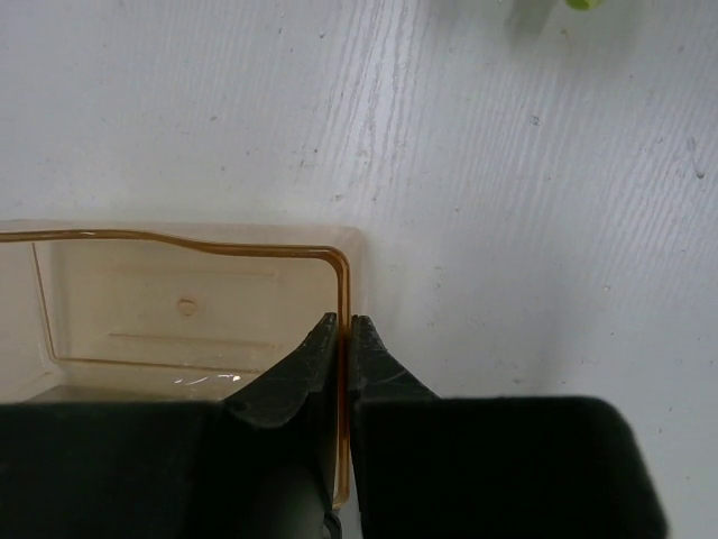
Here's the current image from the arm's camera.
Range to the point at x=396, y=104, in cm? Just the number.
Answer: 17.4
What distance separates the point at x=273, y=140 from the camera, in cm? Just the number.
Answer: 18.3
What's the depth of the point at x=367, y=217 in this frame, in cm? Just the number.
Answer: 18.2
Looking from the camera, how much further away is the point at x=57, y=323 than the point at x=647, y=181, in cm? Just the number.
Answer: 3.9
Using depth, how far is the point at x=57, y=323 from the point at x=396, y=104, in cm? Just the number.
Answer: 18.3
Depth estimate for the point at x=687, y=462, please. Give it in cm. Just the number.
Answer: 17.8
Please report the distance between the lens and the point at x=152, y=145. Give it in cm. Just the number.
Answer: 19.2
